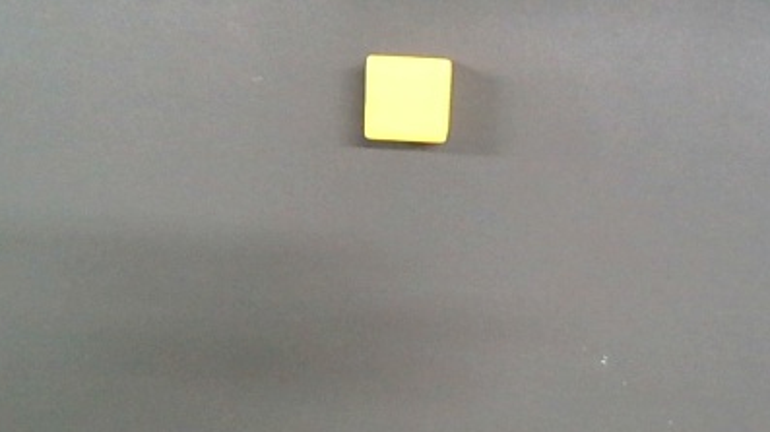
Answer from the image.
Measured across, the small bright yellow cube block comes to five centimetres.
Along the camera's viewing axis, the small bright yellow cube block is forty-six centimetres out.
